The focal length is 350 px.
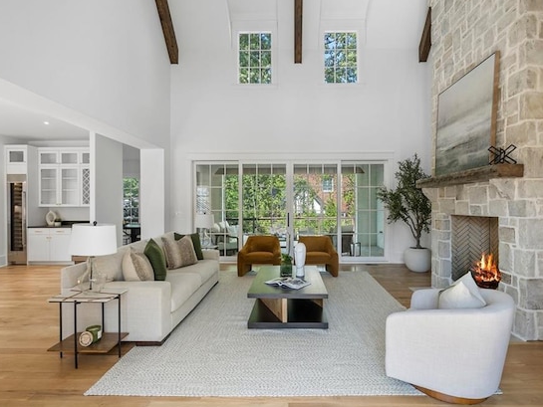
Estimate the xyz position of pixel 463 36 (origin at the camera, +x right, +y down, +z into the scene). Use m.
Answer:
(2.41, -2.10, 4.30)

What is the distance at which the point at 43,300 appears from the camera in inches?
190

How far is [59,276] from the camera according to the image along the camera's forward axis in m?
6.39

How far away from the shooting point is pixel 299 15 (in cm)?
645

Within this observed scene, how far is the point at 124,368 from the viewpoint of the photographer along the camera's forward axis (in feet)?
9.22

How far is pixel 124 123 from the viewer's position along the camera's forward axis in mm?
5206

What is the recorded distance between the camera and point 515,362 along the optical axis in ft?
9.16

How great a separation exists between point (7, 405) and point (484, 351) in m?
3.07

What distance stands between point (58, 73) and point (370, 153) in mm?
5383

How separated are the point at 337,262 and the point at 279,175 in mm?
2309

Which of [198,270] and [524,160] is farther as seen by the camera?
[198,270]

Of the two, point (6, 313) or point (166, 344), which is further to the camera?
point (6, 313)

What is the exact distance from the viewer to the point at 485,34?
12.4 ft

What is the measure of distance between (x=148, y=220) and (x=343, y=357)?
522 centimetres

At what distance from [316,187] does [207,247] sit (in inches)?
98.5

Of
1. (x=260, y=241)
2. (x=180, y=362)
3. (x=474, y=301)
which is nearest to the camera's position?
(x=474, y=301)

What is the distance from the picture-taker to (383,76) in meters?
7.06

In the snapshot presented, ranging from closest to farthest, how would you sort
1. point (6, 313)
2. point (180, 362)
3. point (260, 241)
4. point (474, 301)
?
point (474, 301), point (180, 362), point (6, 313), point (260, 241)

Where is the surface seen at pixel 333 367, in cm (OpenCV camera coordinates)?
(48, 128, 273)

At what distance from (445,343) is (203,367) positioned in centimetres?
178

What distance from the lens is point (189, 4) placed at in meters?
6.75

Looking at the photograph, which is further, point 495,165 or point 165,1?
point 165,1

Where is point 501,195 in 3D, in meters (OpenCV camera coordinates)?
(2.29, -0.08, 3.40)
